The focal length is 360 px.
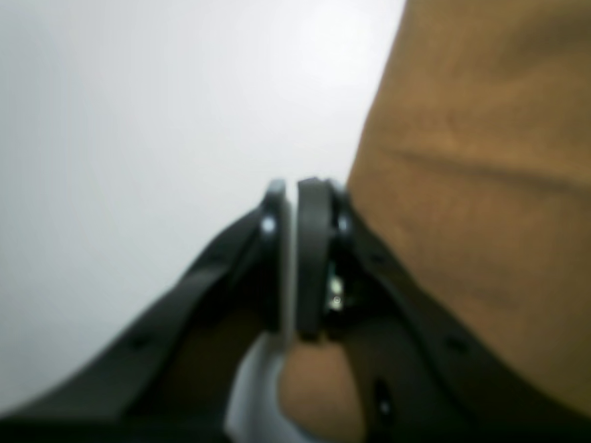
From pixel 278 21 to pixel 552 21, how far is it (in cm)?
7.7

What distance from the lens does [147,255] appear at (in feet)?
0.407

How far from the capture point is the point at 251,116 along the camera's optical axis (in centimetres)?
11.6

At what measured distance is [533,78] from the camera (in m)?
0.104

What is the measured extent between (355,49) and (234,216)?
63 millimetres

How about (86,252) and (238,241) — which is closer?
(238,241)

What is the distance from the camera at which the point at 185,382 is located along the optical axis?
63 mm

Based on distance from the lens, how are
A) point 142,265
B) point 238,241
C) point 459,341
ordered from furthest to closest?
1. point 142,265
2. point 238,241
3. point 459,341

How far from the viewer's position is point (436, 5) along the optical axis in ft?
0.342

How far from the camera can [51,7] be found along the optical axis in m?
0.131

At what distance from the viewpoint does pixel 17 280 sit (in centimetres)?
13.6

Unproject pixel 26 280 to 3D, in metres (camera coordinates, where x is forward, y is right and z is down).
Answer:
(0.135, -0.100, 0.022)

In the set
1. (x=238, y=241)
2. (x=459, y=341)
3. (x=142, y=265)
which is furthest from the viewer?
(x=142, y=265)

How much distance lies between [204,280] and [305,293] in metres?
0.033

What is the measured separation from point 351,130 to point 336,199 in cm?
2.4

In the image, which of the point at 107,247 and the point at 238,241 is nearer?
the point at 238,241

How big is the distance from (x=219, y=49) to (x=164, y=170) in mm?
43

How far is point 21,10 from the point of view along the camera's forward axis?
0.133 meters

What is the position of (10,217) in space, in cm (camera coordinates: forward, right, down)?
(13.6, -10.6, -0.2)

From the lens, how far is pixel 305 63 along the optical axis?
112mm

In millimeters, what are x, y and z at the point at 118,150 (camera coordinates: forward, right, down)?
(126, -61, -24)

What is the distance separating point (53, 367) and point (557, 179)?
17.9 centimetres

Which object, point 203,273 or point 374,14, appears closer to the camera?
point 203,273
